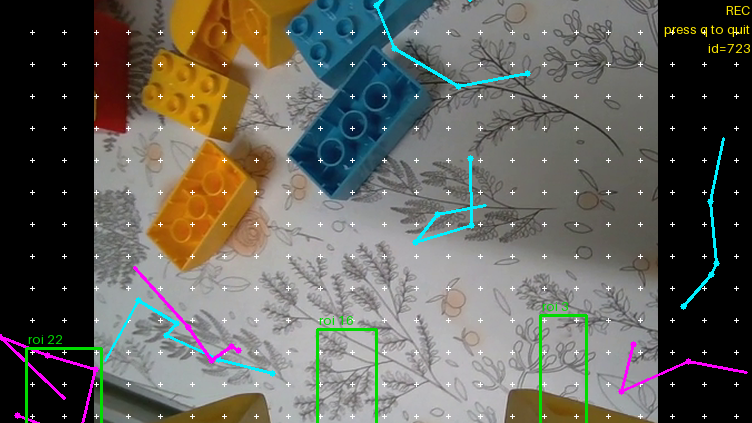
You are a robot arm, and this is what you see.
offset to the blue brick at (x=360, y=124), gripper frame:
Left: 0.4 inches, up: 1.5 inches and forward: 5.5 inches.
